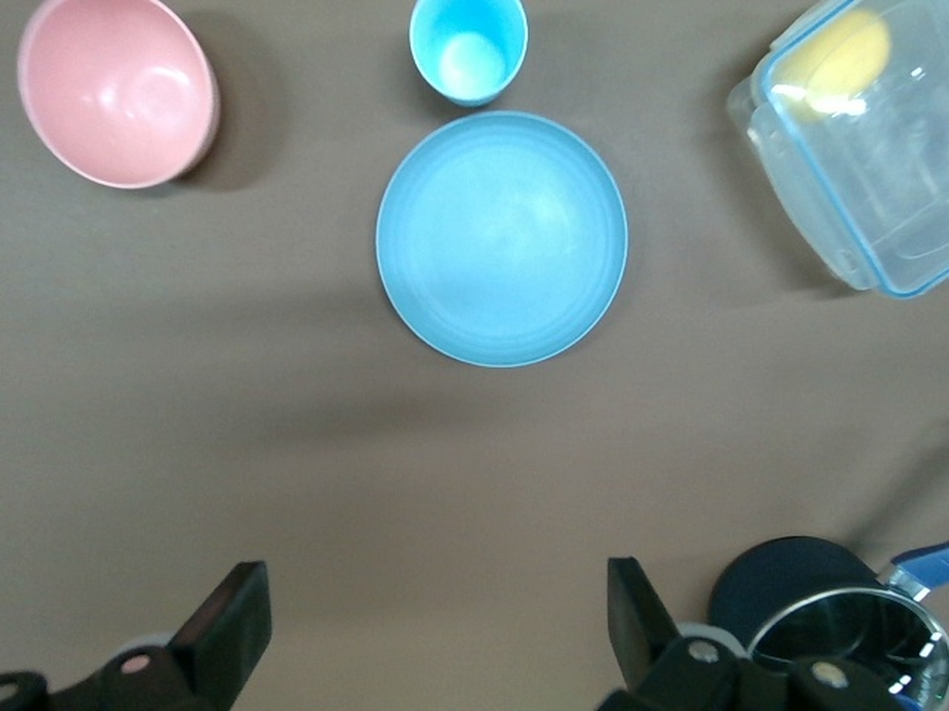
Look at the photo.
<question>Tell me the end-effector-frame translation to the blue plate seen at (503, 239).
[A] right by 3.5 cm; down by 12.1 cm; forward by 32.6 cm
[B] left by 3.5 cm; up by 12.1 cm; forward by 32.6 cm
[C] right by 3.5 cm; up by 12.1 cm; forward by 32.6 cm
[D] left by 3.5 cm; down by 12.1 cm; forward by 32.6 cm</question>
<answer>[C]</answer>
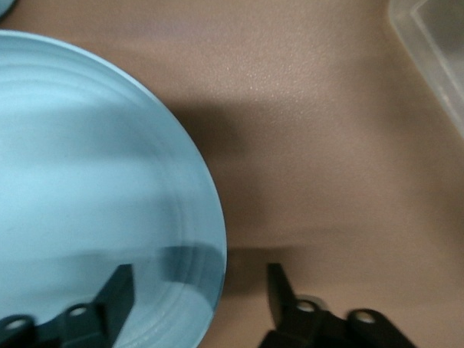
<question>Tell me the end-effector-frame translation to the blue plate seen at (73, 172).
[A] left by 6.8 cm; up by 5.6 cm; forward by 0.2 cm
[B] right by 6.8 cm; up by 5.6 cm; forward by 0.2 cm
[C] right by 6.8 cm; down by 5.6 cm; forward by 0.2 cm
[D] left by 6.8 cm; down by 5.6 cm; forward by 0.2 cm</question>
<answer>[A]</answer>
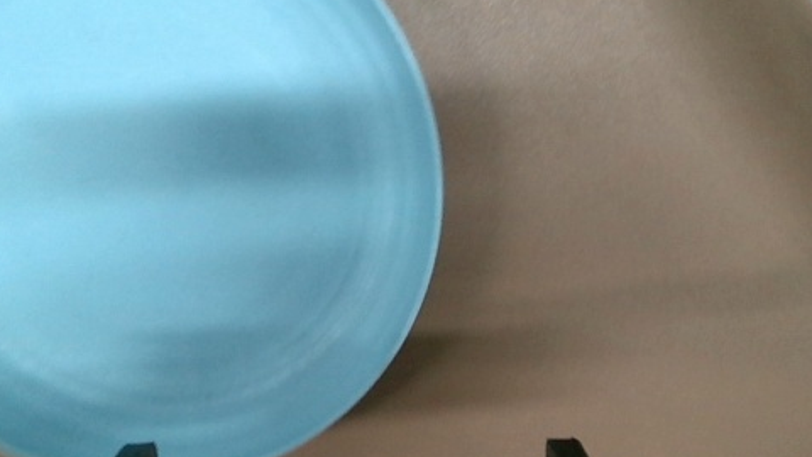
<question>Tell me the end-effector-frame translation to the blue plate seen at (132, 151).
[A] left by 7.9 cm; up by 7.3 cm; forward by 6.7 cm
[B] left by 7.9 cm; down by 7.3 cm; forward by 6.7 cm
[C] right by 7.9 cm; down by 7.3 cm; forward by 6.7 cm
[D] right by 7.9 cm; up by 7.3 cm; forward by 6.7 cm</question>
<answer>[A]</answer>
